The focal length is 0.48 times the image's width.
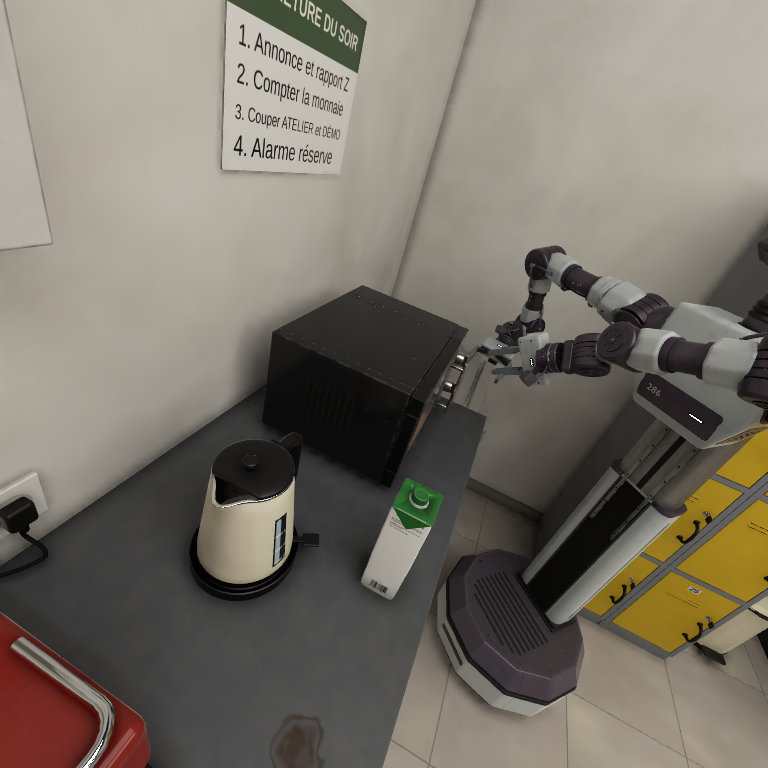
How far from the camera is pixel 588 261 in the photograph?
154.5 cm

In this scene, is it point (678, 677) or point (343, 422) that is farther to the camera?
point (678, 677)

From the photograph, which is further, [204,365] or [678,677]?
[678,677]

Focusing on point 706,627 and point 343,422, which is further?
point 706,627

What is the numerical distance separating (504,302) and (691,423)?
1.002 meters

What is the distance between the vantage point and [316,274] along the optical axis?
1106mm

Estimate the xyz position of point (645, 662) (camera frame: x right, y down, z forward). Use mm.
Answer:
(1137, 1211, 1671)

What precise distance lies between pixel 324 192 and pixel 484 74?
0.951 meters

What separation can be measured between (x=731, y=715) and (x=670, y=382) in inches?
67.71

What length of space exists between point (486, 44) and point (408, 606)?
178.1 centimetres

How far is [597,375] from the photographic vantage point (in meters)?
0.758

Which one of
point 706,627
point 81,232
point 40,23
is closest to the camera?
point 40,23

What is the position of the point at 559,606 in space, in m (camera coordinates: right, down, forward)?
(0.631, 0.800, 1.382)

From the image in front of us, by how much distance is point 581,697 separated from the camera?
4.881 ft

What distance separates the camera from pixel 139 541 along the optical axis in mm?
655

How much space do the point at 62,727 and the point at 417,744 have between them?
134.4 centimetres

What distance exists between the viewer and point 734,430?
0.779 meters

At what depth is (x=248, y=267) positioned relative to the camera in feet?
2.670

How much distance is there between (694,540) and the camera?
1400 mm

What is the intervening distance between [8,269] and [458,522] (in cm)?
199.4

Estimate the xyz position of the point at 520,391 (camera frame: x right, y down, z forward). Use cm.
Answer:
(67.0, 3.7, 188.7)

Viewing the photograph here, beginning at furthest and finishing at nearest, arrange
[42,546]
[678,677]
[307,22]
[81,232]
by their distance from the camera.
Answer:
[678,677], [307,22], [42,546], [81,232]

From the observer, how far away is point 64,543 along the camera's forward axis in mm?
622
